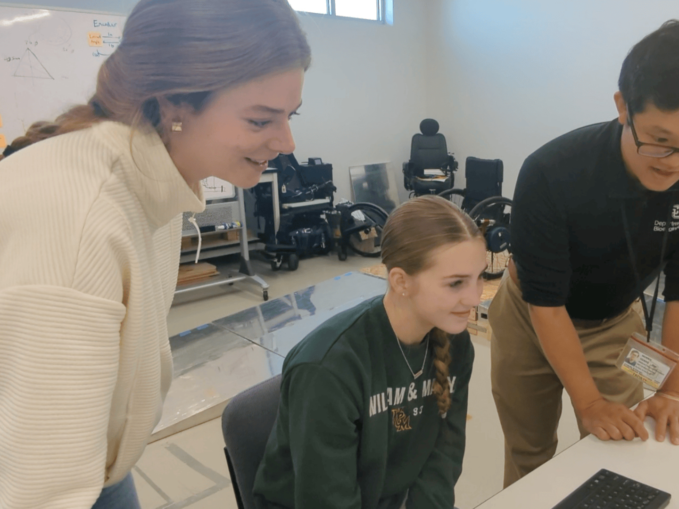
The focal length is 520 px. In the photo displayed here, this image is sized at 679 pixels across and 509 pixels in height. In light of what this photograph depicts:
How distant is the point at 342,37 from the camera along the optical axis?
5627 mm

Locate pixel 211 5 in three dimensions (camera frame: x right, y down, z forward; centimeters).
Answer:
(-15, -30, 65)

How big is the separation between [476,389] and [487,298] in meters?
0.95

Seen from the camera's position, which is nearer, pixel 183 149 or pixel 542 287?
pixel 183 149

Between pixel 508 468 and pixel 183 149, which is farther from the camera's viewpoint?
pixel 508 468

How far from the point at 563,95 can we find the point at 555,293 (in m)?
4.78

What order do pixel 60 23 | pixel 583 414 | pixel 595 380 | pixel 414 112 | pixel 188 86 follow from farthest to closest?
pixel 414 112 > pixel 60 23 > pixel 595 380 > pixel 583 414 > pixel 188 86

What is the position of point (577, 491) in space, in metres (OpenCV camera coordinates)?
(0.38, 0.38, 0.81)

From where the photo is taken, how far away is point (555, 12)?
5.12 m

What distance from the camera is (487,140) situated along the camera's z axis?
5977mm

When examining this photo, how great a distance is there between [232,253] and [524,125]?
3.36 metres

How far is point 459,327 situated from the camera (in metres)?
1.01

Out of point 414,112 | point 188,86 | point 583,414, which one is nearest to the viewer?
point 188,86

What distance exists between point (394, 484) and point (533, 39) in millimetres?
5426

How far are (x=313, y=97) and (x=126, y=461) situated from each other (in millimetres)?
5109

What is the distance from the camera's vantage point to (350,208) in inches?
195

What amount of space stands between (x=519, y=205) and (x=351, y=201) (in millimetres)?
4934

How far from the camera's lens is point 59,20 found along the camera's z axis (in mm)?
3146

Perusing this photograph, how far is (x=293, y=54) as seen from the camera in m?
0.71

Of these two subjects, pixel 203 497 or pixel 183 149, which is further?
pixel 203 497

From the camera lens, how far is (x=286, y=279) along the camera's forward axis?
4.52m

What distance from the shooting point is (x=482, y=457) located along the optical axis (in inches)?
77.9

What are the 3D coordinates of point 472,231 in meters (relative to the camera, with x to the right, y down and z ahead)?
(0.26, -0.05, 1.03)
